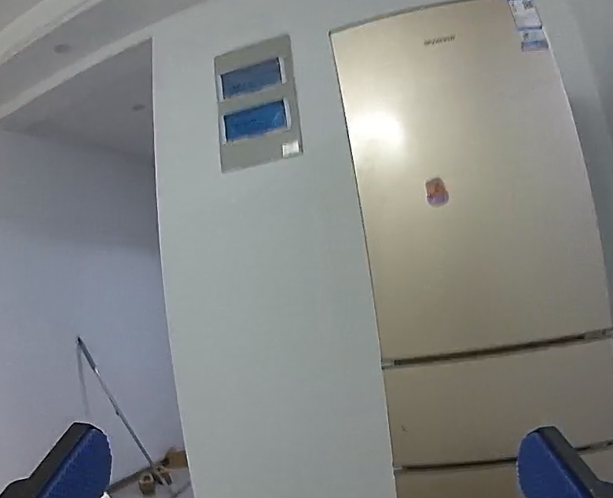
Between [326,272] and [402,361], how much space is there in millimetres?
649

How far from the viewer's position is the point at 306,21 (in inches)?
67.68

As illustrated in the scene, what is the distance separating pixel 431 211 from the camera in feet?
3.29

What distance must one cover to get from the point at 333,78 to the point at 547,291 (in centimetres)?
110.3

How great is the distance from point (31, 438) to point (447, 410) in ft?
7.82

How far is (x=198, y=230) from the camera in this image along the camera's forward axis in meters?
1.79

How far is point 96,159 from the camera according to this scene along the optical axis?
10.455ft

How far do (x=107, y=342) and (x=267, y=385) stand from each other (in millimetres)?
1822

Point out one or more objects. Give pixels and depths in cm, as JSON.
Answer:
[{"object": "beige fridge", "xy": [479, 250], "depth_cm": 96.0}]

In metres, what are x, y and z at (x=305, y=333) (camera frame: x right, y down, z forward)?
(-0.004, 0.285, 1.615)

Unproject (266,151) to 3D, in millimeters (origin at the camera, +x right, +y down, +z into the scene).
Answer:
(-143, -352, 1720)

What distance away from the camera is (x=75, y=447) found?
0.09 meters

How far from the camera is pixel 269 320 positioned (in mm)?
1663

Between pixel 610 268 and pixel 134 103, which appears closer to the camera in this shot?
pixel 610 268

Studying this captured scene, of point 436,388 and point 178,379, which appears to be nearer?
point 436,388

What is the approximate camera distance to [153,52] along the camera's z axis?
6.431ft

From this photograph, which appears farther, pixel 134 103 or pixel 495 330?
pixel 134 103

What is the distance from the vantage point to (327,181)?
1.64 meters
